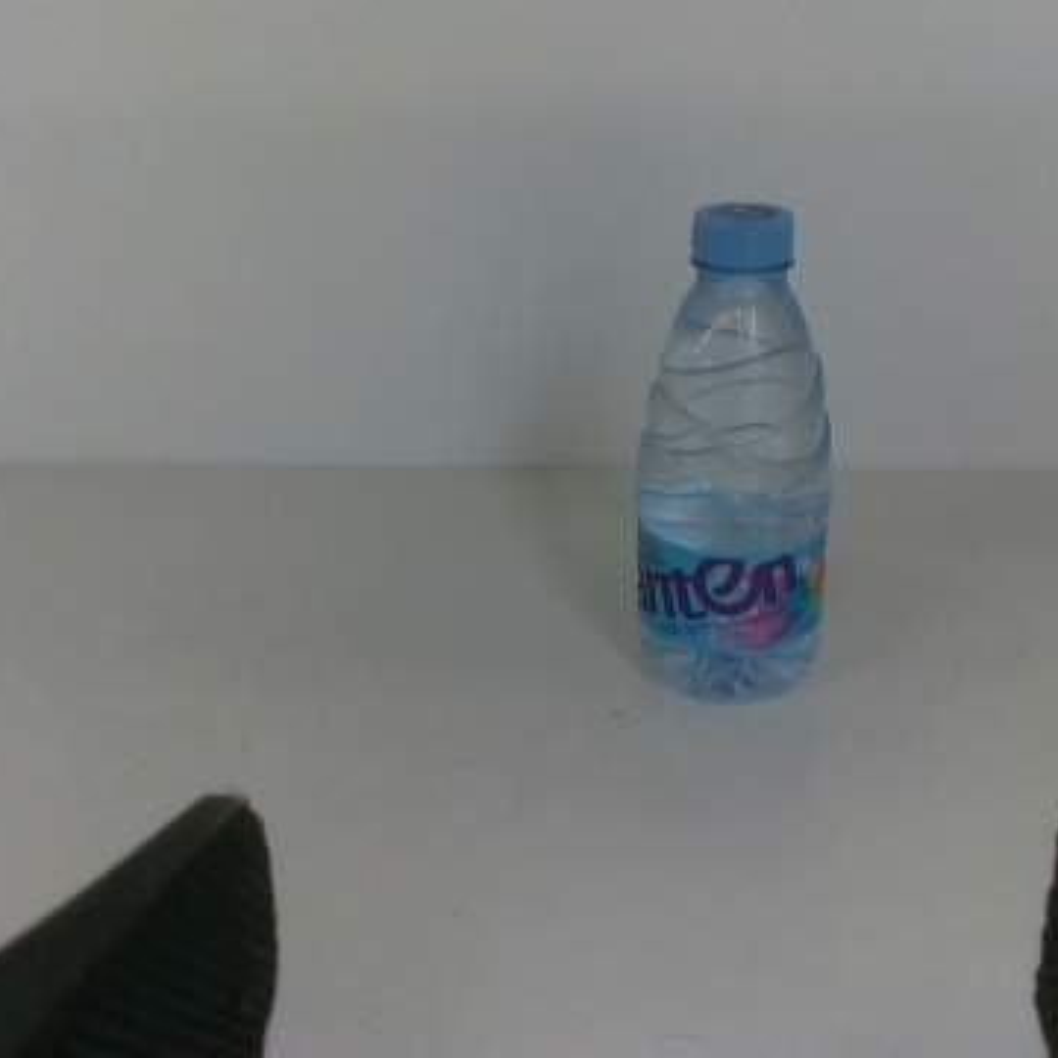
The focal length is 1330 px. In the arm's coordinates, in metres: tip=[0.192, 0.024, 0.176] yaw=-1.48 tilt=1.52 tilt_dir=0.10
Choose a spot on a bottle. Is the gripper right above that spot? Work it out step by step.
Bottle: at (733, 442)
Going straight down, the gripper lands: below the image
Offset right in the image: about 0.035 m
Offset up in the image: about 0.303 m
Image right, in the arm's axes = (cos(yaw), sin(yaw)) = (cos(-1.48), sin(-1.48)) = (0.091, -0.996)
Image up, in the arm's axes = (-sin(yaw), cos(yaw)) = (0.996, 0.091)
Move = offset right * image right + offset up * image up = 0.035 * (0.091, -0.996) + 0.303 * (0.996, 0.091) = (0.305, -0.007) m
New position = tip + move = (0.192, 0.024) + (0.305, -0.007) = (0.497, 0.017) m
Distance to move = sqrt(0.305^2 + (-0.007)^2) = 0.305 m
Lined up (within 0.02 m)? 0.305 >= 0.02, so no
